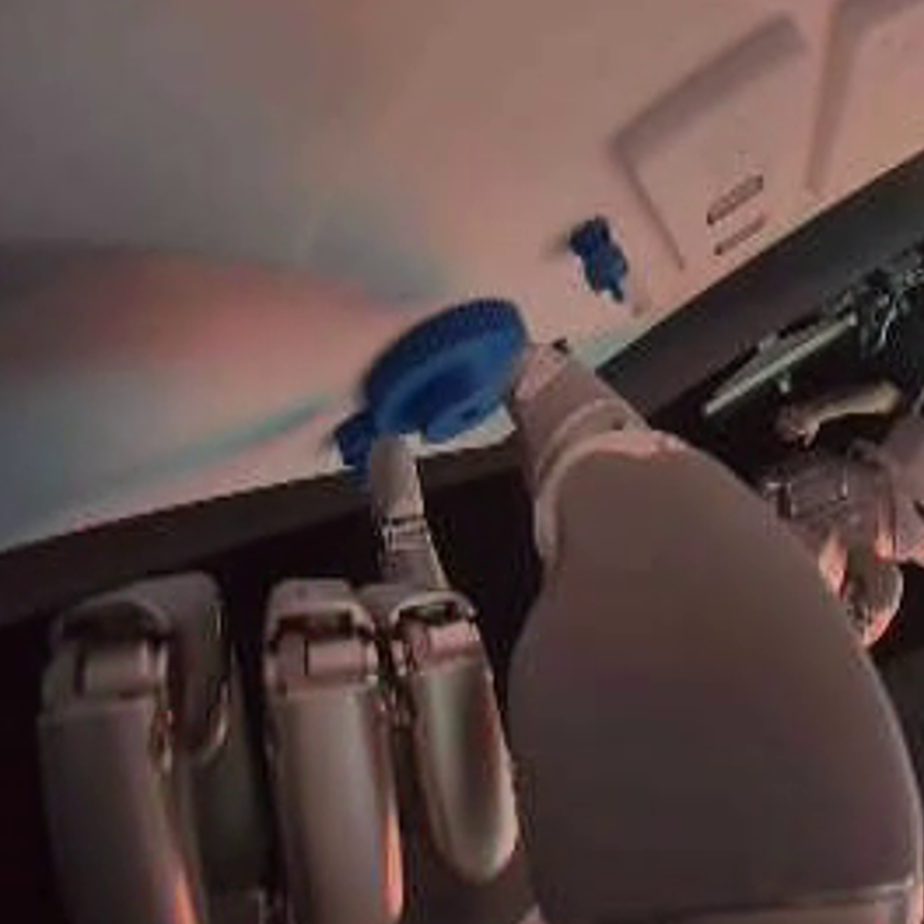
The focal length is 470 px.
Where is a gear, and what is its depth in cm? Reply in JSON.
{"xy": [439, 372], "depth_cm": 14.8}
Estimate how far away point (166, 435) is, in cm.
10.7
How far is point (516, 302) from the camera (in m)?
0.157
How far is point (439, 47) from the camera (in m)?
0.057
